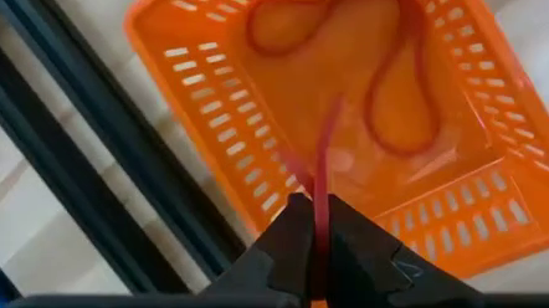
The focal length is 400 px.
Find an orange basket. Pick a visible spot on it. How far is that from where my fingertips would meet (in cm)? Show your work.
Where the fingertips would meet: at (316, 210), depth ≈ 11.0 cm
Orange basket: at (475, 124), depth ≈ 18.1 cm
Forward = object depth − fingertip depth = 18.1 − 11.0 = 7.1 cm
Right of the fingertips ≈ 7.8 cm
Down from the fingertips ≈ -2.6 cm
Straight-line distance = √(forward² + right² + down²) = √(7.1² + 7.8² + (-2.6)²) = 10.9 cm
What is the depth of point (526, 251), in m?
0.136
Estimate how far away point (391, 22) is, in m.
0.181
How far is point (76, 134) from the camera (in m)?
0.247
